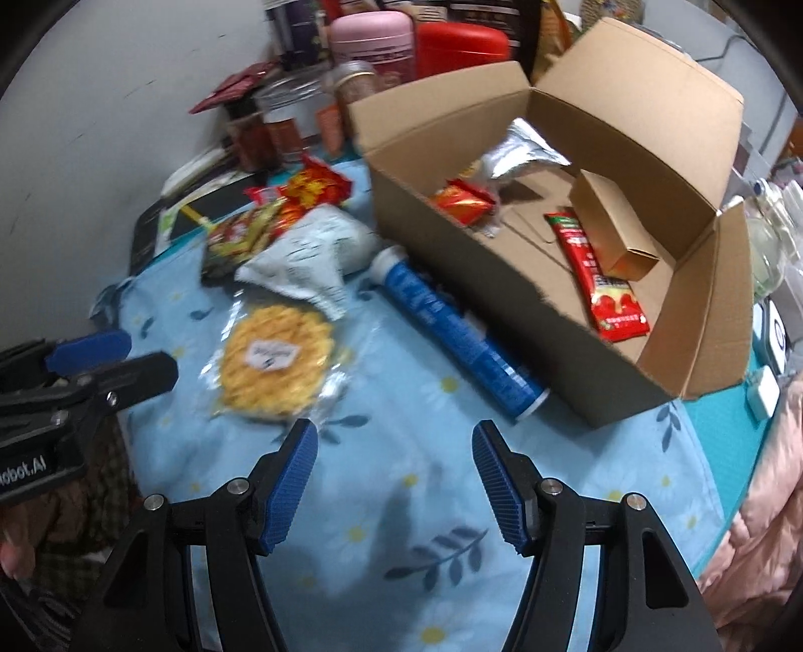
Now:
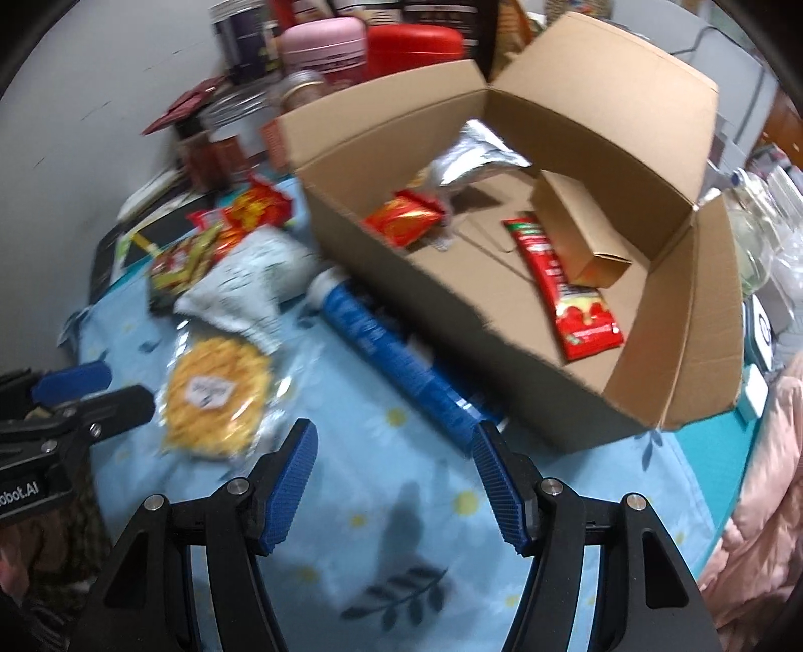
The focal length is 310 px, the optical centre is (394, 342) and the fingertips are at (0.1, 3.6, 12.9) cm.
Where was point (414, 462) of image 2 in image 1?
[464, 426]
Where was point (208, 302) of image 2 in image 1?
[273, 271]
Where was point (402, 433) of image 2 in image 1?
[454, 399]
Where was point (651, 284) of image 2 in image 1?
[675, 281]
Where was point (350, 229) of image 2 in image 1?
[419, 208]
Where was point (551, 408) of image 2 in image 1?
[589, 379]
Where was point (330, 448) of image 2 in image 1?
[387, 411]
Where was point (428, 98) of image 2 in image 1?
[479, 96]
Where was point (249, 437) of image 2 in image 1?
[311, 399]
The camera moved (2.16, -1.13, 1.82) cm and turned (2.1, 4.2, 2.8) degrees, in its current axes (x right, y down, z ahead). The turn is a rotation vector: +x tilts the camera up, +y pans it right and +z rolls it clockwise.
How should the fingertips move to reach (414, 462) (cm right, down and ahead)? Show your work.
Match in image 1: (464, 426)
Lens distortion: too large to triangulate
Estimated depth ≈ 17.1 cm
Right of the camera ≈ 1.1 cm
Down from the camera ≈ 7.0 cm
Offset = (right, down, depth) - fingertips = (1.1, 7.0, 17.1) - (0.1, 3.6, 12.9) = (1.0, 3.4, 4.2) cm
Would the fingertips close on that exact spot? no
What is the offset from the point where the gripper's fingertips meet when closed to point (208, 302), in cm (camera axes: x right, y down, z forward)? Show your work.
Match in image 1: (273, 271)
Lens distortion: too large to triangulate
Estimated depth ≈ 17.6 cm
Right of the camera ≈ -12.3 cm
Down from the camera ≈ -2.6 cm
Offset = (right, down, depth) - fingertips = (-12.3, -2.6, 17.6) - (0.1, 3.6, 12.9) = (-12.4, -6.2, 4.7) cm
Would the fingertips close on that exact spot? no
